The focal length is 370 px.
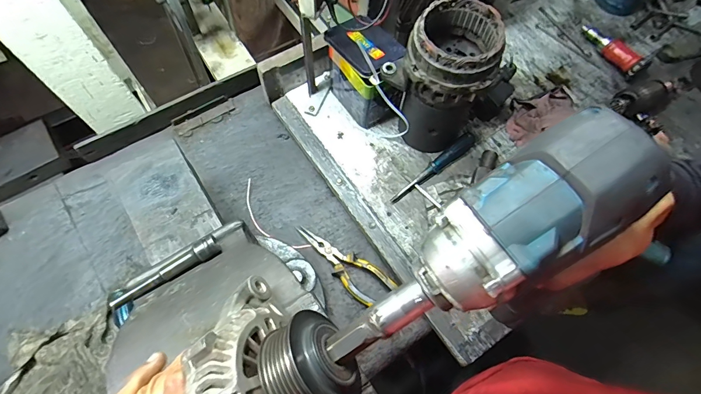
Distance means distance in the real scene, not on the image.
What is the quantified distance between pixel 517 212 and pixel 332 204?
0.512 meters

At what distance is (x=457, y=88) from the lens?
20.39 inches

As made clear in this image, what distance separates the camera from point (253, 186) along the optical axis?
27.15 inches

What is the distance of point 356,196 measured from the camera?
25.81 inches

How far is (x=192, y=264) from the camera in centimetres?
41.4

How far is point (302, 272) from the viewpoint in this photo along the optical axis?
580 mm

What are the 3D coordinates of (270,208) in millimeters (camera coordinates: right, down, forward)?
(-146, 22, 671)

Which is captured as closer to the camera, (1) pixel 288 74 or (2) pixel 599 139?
(2) pixel 599 139

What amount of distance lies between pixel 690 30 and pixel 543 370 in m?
0.895

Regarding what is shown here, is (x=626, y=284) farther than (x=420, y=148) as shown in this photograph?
Yes

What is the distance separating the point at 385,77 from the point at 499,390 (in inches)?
19.44

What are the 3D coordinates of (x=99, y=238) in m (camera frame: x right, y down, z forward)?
(-0.441, 0.072, 0.643)

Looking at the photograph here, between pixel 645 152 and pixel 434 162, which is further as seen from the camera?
pixel 434 162

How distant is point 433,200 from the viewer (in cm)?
64.7

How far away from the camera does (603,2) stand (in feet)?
2.828

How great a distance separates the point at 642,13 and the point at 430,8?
703 mm

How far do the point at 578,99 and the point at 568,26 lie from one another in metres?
0.210

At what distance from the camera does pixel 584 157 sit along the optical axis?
0.167m

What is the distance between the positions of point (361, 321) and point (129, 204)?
419mm

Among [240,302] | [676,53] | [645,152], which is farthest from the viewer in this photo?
[676,53]

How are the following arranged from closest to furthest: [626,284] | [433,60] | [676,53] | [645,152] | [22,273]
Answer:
1. [645,152]
2. [433,60]
3. [22,273]
4. [676,53]
5. [626,284]

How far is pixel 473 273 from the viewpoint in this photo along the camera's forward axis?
18.5 cm

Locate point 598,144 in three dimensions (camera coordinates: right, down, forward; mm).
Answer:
(113, -24, 166)
